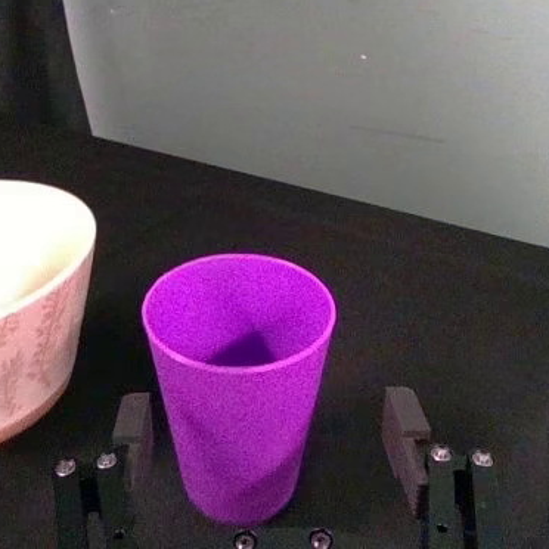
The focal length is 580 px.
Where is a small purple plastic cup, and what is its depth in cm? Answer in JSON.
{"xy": [236, 323], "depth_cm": 23.0}
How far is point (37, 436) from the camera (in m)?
0.258
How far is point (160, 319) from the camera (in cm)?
20.7
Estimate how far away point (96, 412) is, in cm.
27.0
